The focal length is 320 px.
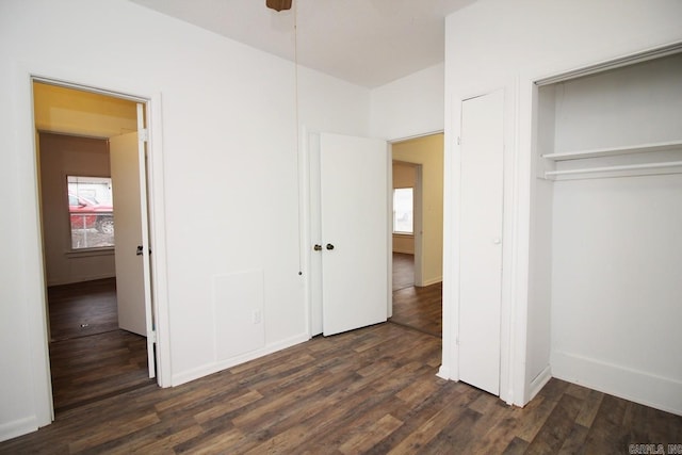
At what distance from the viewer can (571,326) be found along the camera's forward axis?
8.41 ft

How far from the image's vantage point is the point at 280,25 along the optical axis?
8.52ft

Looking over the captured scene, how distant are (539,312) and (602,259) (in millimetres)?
608

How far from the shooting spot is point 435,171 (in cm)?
577

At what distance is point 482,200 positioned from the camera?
7.78 ft

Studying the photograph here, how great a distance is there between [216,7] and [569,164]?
2899mm

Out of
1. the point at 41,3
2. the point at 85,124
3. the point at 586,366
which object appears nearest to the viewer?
the point at 41,3

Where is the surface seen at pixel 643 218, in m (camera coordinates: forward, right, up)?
(2.24, 2.08, 0.06)

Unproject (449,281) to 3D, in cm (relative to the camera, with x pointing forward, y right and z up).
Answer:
(260, 86, -43)

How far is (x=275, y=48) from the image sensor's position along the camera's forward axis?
9.73 ft

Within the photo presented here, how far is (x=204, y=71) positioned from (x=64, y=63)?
2.97ft

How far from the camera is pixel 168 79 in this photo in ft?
8.21

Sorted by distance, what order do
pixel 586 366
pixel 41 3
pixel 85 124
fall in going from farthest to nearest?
pixel 85 124 → pixel 586 366 → pixel 41 3

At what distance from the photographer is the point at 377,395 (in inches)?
93.6

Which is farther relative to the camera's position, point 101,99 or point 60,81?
point 101,99

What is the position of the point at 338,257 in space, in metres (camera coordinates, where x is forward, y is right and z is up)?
(3.52, -0.03, -0.32)

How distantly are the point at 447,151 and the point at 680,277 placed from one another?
5.65 feet

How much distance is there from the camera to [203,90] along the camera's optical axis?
268 cm

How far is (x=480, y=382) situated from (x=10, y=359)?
310cm

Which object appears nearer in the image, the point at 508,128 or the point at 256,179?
the point at 508,128

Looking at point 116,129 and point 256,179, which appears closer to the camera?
point 256,179

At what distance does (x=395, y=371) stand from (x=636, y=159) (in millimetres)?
2351

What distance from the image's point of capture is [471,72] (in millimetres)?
2408
